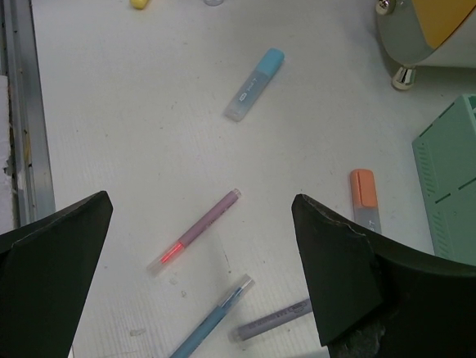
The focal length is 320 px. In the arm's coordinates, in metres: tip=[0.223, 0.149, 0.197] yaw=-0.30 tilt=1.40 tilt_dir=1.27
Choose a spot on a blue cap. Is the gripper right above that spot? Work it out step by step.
Blue cap: pixel (271, 61)
Spot straight below the gripper: (206, 276)
Gap right in the image ≈ 0.079 m
Gap up in the image ≈ 0.261 m
Image right, in the arm's axes = (cos(yaw), sin(yaw)) = (cos(-0.30), sin(-0.30)) = (0.955, -0.296)
Image up, in the arm's axes = (-sin(yaw), cos(yaw)) = (0.296, 0.955)
Move = gap right × image right + gap up × image up = 0.079 × (0.955, -0.296) + 0.261 × (0.296, 0.955) = (0.153, 0.226) m
Target = tip + move = (0.223, 0.149) + (0.153, 0.226) = (0.376, 0.375) m
Length of the move = √(0.153² + 0.226²) = 0.273 m
Lined up (within 0.02 m)? 0.273 ≥ 0.02, so no
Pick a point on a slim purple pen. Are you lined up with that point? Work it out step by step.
Slim purple pen: pixel (217, 210)
Spot straight below the gripper: (206, 276)
Gap right in the image ≈ 0.011 m
Gap up in the image ≈ 0.064 m
Image right, in the arm's axes = (cos(yaw), sin(yaw)) = (cos(-0.30), sin(-0.30)) = (0.955, -0.296)
Image up, in the arm's axes = (-sin(yaw), cos(yaw)) = (0.296, 0.955)
Move = gap right × image right + gap up × image up = 0.011 × (0.955, -0.296) + 0.064 × (0.296, 0.955) = (0.029, 0.058) m
Target = tip + move = (0.223, 0.149) + (0.029, 0.058) = (0.252, 0.207) m
Length of the move = √(0.029² + 0.058²) = 0.065 m
Lined up (within 0.02 m)? 0.065 ≥ 0.02, so no
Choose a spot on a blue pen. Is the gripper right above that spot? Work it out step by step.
Blue pen: pixel (253, 87)
Spot straight below the gripper: (206, 276)
Gap right in the image ≈ 0.053 m
Gap up in the image ≈ 0.221 m
Image right, in the arm's axes = (cos(yaw), sin(yaw)) = (cos(-0.30), sin(-0.30)) = (0.955, -0.296)
Image up, in the arm's axes = (-sin(yaw), cos(yaw)) = (0.296, 0.955)
Move = gap right × image right + gap up × image up = 0.053 × (0.955, -0.296) + 0.221 × (0.296, 0.955) = (0.116, 0.195) m
Target = tip + move = (0.223, 0.149) + (0.116, 0.195) = (0.339, 0.344) m
Length of the move = √(0.116² + 0.195²) = 0.227 m
Lined up (within 0.02 m)? 0.227 ≥ 0.02, so no
